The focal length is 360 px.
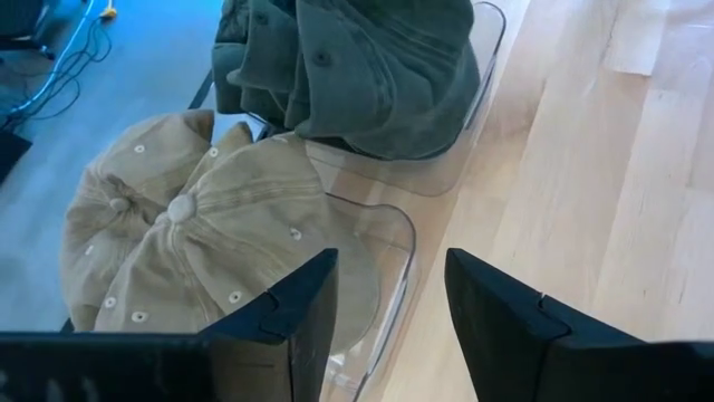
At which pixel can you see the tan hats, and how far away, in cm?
(190, 246), 20.9 cm

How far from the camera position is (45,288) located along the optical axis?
1.70 meters

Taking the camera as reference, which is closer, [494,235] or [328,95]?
[328,95]

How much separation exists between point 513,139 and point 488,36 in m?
0.15

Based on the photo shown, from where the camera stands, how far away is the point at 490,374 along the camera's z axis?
76 millimetres

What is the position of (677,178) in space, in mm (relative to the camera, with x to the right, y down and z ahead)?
(292, -24, 328)

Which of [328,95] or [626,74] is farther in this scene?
[626,74]

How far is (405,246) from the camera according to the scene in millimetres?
381

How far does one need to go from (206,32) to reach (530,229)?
86.92 inches

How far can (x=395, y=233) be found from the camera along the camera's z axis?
0.39m

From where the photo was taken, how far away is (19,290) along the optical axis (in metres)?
1.75

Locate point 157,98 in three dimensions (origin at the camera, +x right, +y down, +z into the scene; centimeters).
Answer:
(-110.2, -57.5, 194.8)

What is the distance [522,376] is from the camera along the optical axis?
62mm

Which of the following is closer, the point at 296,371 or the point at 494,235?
the point at 296,371

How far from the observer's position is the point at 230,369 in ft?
0.13

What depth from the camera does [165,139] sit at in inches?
12.89

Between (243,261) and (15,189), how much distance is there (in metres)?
2.61

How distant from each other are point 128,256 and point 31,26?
9.972ft
